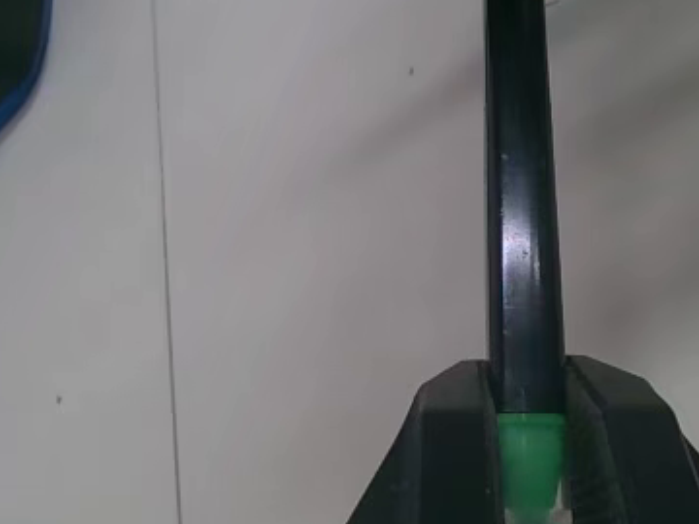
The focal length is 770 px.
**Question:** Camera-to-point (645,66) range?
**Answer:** 0.185 m

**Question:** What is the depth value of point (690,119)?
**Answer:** 0.172 m

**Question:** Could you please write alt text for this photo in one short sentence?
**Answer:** A gripper with dark fingers holds a long black, marker-like object with a green end over a pale surface.

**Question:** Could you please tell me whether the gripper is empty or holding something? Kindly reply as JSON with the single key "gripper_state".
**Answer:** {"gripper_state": "holding something"}

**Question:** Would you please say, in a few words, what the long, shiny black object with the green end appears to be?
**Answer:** A marker or similar pen-like object

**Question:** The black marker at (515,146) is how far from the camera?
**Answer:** 0.102 m

